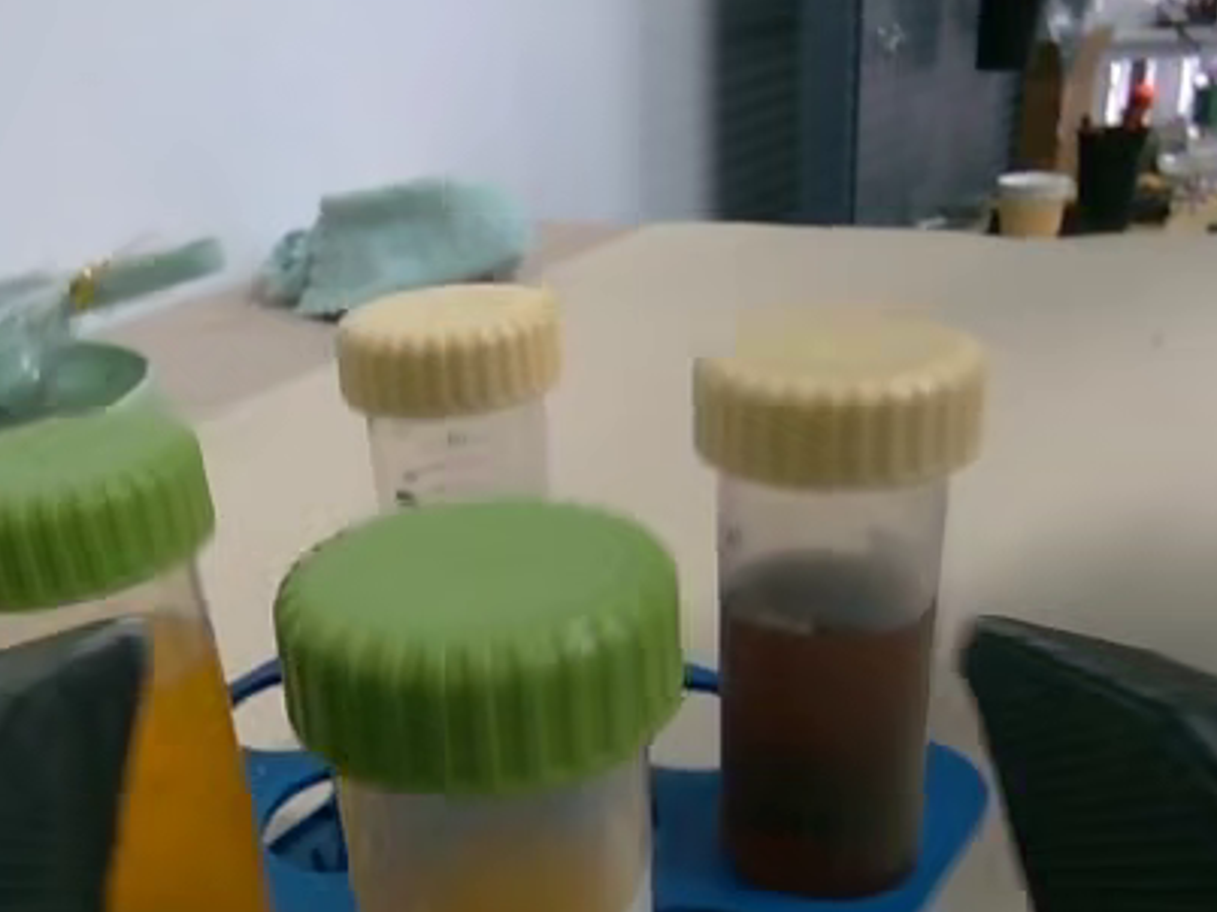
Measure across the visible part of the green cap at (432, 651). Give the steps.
Physical span ~ 3.3 cm
Opposite edges: (284, 660), (680, 638)
Span in the image = sqrt((680 - 284)**2 + (660 - 638)**2) = 397 px
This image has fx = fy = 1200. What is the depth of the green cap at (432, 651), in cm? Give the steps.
Depth = focal length * physical span / span in the image = 1200 * 3.3 / 397 = 10.0 cm
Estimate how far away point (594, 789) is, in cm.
9.7
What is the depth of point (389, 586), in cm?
10.1
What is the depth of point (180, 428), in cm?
14.4
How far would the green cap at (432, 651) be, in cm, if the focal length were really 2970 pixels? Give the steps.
Depth = focal length * physical span / span in the image = 2970 * 3.3 / 397 = 24.7 cm
